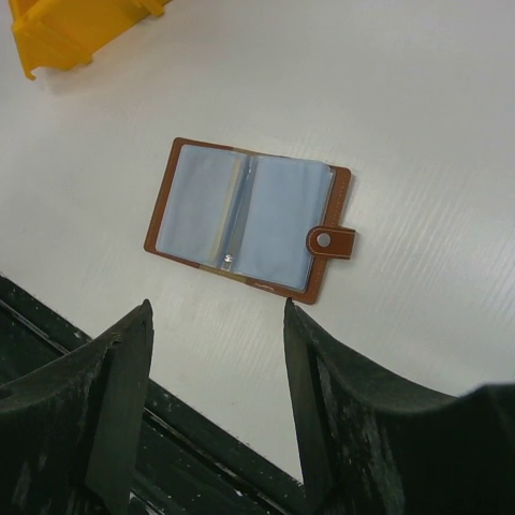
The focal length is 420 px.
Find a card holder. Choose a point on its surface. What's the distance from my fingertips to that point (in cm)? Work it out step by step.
Where the fingertips would meet: pixel (217, 315), depth: about 14.9 cm
Card holder: pixel (247, 217), depth: about 32.9 cm
Forward = object depth - fingertip depth = 32.9 - 14.9 = 18.0 cm
Right of the fingertips: about 1.6 cm
Down from the fingertips: about -5.3 cm
Distance = sqrt(forward^2 + right^2 + down^2) = sqrt(18.0^2 + 1.6^2 + (-5.3)^2) = 18.8 cm
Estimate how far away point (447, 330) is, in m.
0.28
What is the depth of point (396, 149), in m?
0.30
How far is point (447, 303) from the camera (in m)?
0.28
